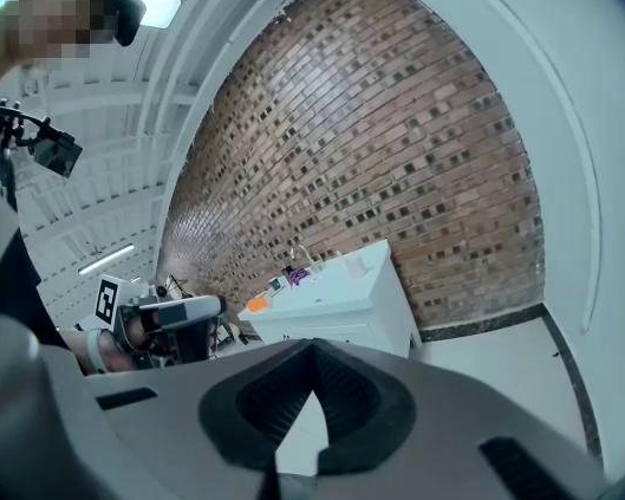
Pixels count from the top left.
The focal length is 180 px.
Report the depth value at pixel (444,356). Roughly 89.1 centimetres
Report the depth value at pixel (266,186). Roughly 125.2 centimetres
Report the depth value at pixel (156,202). Roughly 270.7 centimetres
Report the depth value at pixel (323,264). Roughly 124.3 centimetres
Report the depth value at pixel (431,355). Roughly 95.8 centimetres
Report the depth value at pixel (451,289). Roughly 87.7 centimetres
